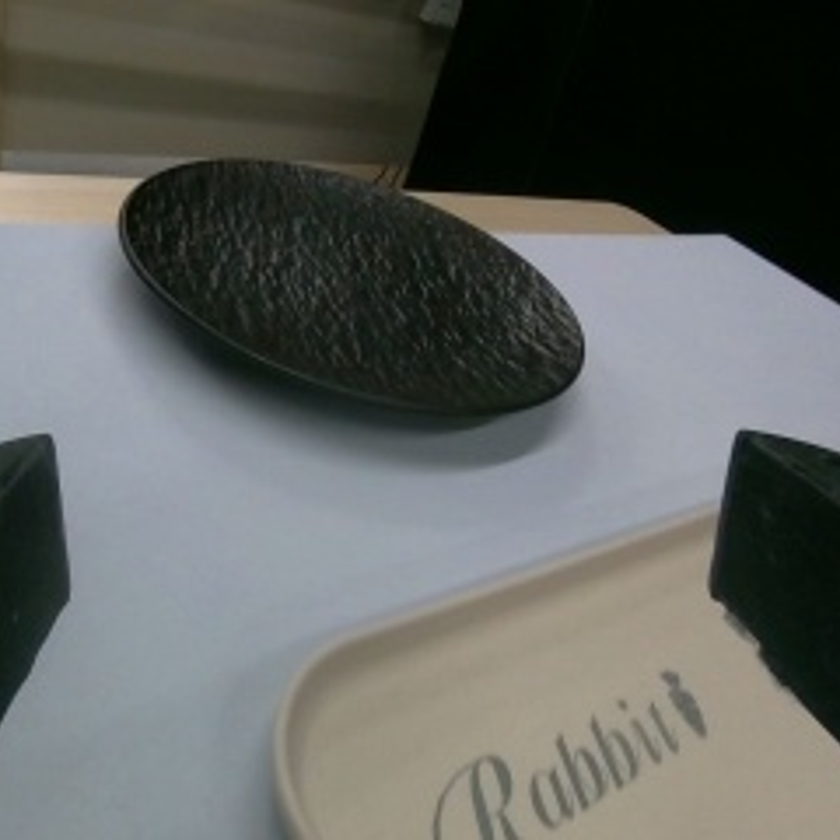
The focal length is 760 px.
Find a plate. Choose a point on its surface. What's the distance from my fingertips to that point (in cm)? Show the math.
Where the fingertips would meet: pixel (384, 463), depth ≈ 11.2 cm
Plate: pixel (348, 285), depth ≈ 34.7 cm
Ahead = object depth - fingertip depth = 34.7 - 11.2 = 23.5 cm
Right of the fingertips ≈ 0.6 cm
Down from the fingertips ≈ -6.8 cm
Distance = √(ahead² + right² + down²) = √(23.5² + 0.6² + (-6.8)²) = 24.5 cm
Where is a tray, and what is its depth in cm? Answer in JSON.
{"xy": [558, 708], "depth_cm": 19.6}
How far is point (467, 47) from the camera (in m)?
1.405
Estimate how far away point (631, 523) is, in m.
0.277
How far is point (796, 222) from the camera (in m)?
1.116
